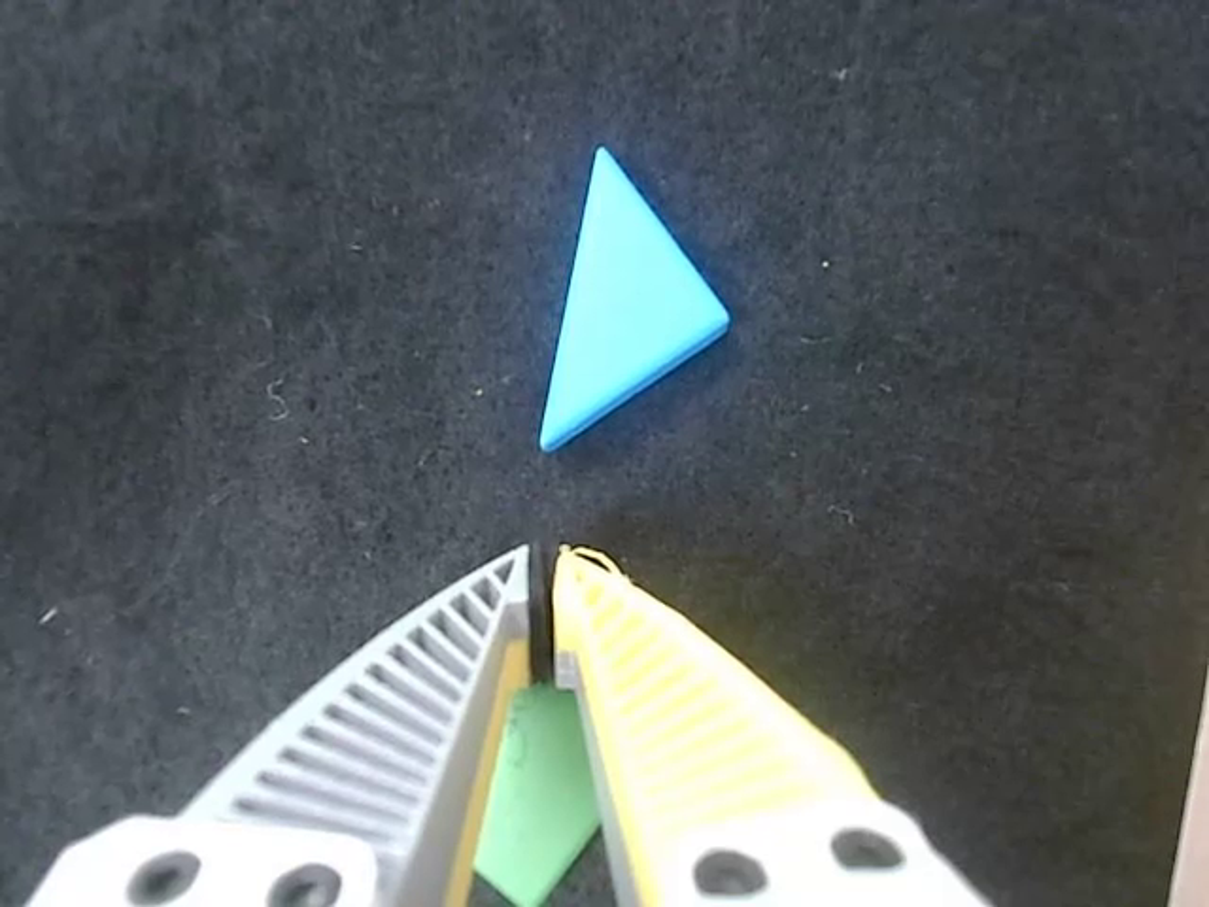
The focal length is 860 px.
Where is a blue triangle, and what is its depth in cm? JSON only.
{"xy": [628, 312], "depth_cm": 12.6}
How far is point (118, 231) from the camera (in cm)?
14.3
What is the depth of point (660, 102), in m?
0.14
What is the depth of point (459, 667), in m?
0.10
